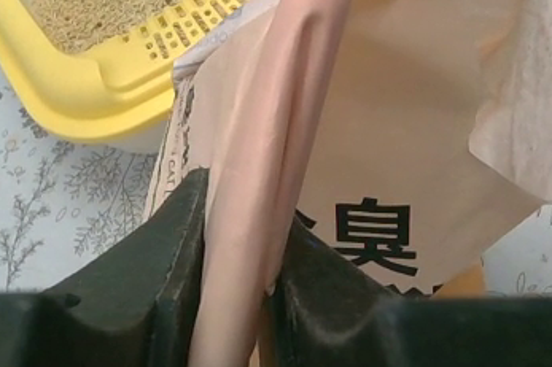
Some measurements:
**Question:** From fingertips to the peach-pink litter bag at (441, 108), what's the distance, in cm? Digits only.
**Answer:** 5.5

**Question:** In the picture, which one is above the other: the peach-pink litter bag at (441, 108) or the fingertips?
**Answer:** the peach-pink litter bag at (441, 108)

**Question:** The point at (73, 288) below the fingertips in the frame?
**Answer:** yes

